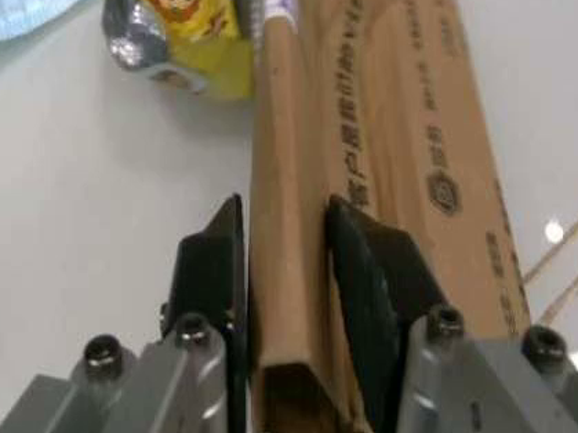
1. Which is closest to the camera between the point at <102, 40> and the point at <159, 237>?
the point at <159, 237>
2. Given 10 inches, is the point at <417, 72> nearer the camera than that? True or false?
true
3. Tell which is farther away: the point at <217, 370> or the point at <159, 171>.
the point at <159, 171>
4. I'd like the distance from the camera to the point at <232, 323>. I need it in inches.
3.6 inches
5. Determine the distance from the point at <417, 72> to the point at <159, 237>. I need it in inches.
4.5 inches
